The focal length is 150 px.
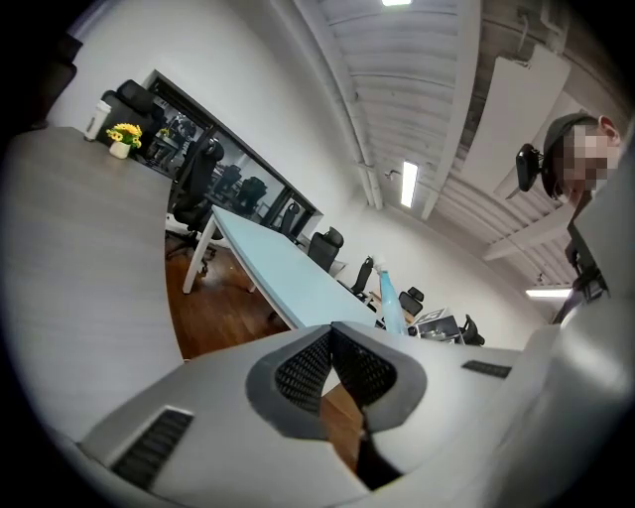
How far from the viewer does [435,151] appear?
1.640 metres

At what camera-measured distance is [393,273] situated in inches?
122.80

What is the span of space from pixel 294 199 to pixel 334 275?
6.193 feet

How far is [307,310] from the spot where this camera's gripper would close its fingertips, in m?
0.456

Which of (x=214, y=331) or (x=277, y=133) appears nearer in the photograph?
(x=214, y=331)

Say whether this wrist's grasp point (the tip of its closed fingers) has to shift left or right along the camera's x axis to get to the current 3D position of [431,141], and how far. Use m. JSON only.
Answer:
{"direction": "right", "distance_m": 1.371}

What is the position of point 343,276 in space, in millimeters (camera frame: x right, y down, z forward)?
(332, 693, 3463)

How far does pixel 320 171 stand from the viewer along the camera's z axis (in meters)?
2.554

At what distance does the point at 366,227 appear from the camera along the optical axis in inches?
140.25

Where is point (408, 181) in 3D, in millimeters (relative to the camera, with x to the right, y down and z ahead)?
(1106, -933, 1868)

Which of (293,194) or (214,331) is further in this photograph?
(293,194)

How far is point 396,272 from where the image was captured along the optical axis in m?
3.101

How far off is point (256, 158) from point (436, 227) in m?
3.739

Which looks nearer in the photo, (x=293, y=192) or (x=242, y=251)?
(x=242, y=251)

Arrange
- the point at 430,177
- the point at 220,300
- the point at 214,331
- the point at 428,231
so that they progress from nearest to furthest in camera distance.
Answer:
1. the point at 214,331
2. the point at 220,300
3. the point at 430,177
4. the point at 428,231

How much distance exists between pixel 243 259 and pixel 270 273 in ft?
0.476

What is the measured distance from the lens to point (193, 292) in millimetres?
947

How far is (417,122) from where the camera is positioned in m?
1.420

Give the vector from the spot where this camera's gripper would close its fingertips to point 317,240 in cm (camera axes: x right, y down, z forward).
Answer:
(-13.3, -11.7, 135.0)

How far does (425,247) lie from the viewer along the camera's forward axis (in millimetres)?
2973

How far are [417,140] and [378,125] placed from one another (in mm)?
643

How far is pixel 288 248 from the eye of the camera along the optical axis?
3.776ft

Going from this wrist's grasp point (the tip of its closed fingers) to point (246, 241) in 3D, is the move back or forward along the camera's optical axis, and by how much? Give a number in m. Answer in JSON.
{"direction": "forward", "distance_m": 0.588}

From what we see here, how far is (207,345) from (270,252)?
0.747m

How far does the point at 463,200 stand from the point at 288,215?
2.948 metres

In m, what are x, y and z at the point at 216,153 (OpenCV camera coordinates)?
(-1.034, -0.859, 1.037)

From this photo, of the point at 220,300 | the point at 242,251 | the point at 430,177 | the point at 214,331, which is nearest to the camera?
the point at 242,251
